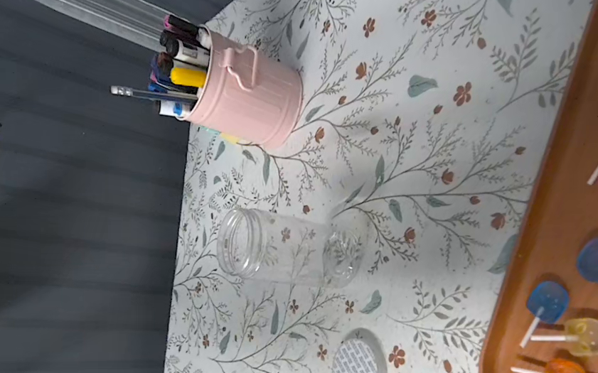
Say the depth of pixel (388, 337). In inches, please. 15.2 inches
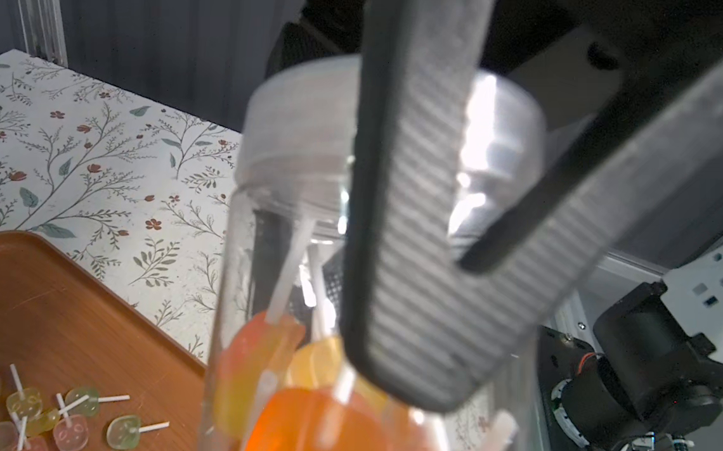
Say the depth of pixel (33, 289). In inches, please. 12.6 inches
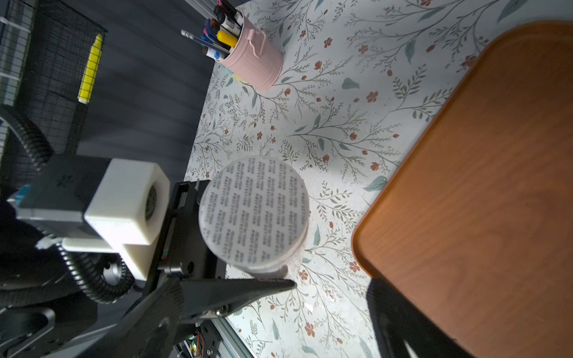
Say the depth of pixel (111, 73). In inches, please. 19.8 inches
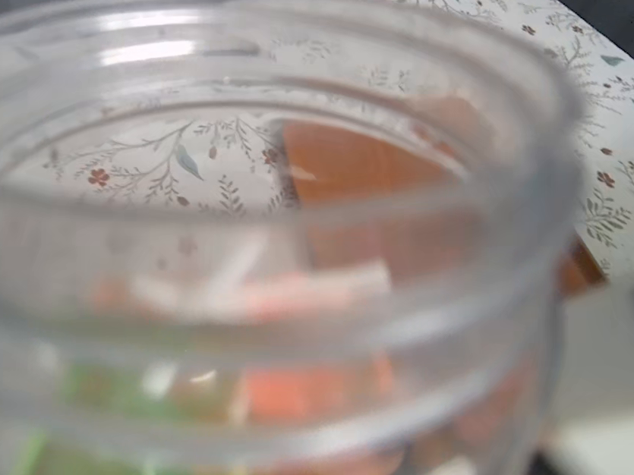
Say the depth of pixel (607, 253). In inches, please. 18.8 inches
